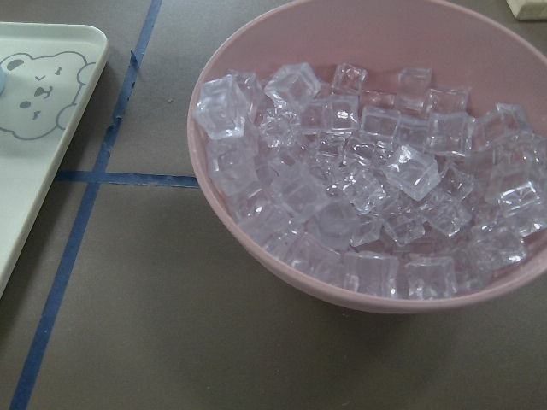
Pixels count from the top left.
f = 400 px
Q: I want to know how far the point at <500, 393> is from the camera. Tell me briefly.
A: Approximately 22 cm.
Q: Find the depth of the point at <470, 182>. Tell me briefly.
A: Around 23 cm.
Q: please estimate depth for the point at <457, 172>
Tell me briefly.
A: 23 cm.
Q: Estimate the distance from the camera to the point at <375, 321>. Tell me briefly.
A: Estimated at 25 cm.
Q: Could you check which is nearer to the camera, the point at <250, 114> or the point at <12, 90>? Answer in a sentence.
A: That would be the point at <250, 114>.
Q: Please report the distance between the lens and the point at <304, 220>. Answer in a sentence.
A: The point at <304, 220> sits about 22 cm away.
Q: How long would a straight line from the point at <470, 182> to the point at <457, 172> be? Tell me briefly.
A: Straight line: 1 cm.
